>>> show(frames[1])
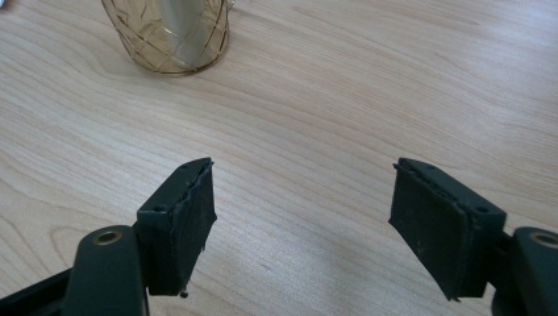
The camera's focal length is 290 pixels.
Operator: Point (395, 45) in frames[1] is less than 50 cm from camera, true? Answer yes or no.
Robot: Yes.
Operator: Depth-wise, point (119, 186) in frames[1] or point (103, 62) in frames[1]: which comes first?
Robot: Point (119, 186) in frames[1].
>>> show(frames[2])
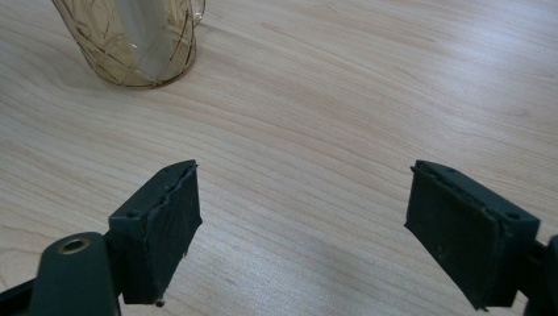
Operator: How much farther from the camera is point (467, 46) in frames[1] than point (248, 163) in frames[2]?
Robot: 5.7 cm.
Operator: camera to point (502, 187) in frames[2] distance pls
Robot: 16.4 cm.
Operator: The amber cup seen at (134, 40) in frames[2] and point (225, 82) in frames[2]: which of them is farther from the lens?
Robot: Point (225, 82) in frames[2].
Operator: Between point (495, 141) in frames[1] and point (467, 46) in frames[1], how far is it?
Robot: 9.0 cm.
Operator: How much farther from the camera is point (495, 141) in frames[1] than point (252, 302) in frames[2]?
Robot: 5.0 cm.
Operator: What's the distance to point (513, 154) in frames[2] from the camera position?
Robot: 17.9 cm.
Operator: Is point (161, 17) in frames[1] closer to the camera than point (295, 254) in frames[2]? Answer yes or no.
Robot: No.
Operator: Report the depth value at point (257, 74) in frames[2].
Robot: 20.4 cm.
